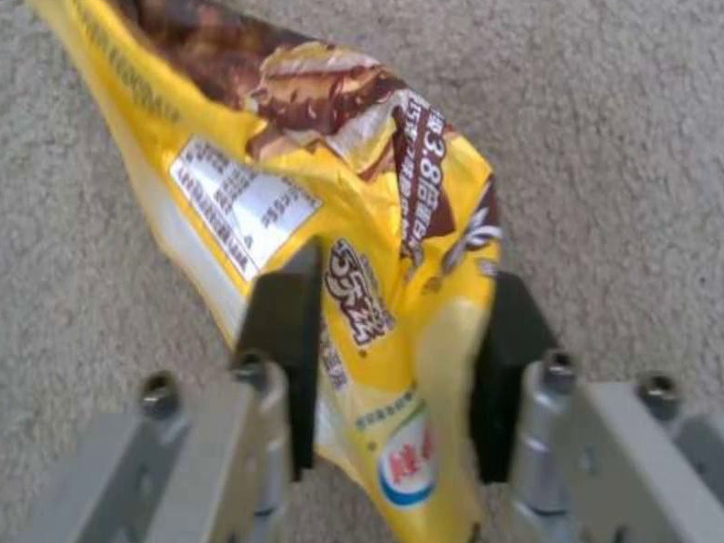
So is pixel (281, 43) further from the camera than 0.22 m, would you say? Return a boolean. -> False
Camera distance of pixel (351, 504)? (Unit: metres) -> 0.130
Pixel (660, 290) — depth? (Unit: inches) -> 5.6
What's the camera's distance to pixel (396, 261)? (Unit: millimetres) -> 103
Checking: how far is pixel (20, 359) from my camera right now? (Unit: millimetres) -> 130
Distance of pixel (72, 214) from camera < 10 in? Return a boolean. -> True
